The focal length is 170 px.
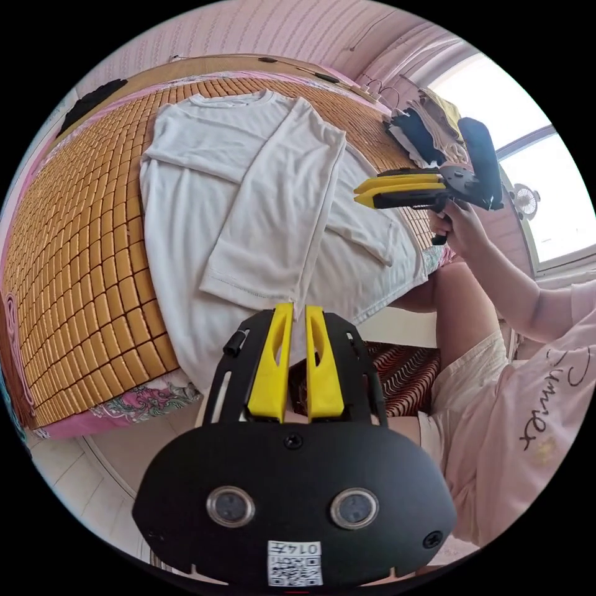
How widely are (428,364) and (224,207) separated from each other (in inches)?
22.38

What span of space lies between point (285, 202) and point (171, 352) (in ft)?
0.86

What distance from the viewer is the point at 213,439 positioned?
0.142 ft

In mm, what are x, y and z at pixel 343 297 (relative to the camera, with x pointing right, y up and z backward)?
(67, 9, -264)

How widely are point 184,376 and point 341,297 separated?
0.803ft

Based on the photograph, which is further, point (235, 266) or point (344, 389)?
point (235, 266)

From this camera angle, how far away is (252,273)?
214mm

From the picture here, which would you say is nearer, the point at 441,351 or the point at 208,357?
the point at 208,357

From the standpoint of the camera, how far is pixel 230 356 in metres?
0.08

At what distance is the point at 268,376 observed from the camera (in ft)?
0.24

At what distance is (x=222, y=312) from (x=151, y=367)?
11.5 cm

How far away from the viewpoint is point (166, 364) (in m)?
0.16

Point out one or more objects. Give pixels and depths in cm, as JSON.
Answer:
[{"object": "white long sleeve", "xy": [205, 205], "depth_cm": 20.0}]

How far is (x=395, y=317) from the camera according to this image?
3.513ft

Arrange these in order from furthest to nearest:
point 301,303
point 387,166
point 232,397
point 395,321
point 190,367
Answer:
point 395,321 > point 387,166 > point 301,303 > point 190,367 > point 232,397

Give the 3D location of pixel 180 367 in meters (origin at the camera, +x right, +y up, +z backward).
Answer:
(-0.144, -0.077, -0.175)

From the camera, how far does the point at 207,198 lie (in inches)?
7.98

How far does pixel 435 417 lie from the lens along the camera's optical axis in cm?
26.2
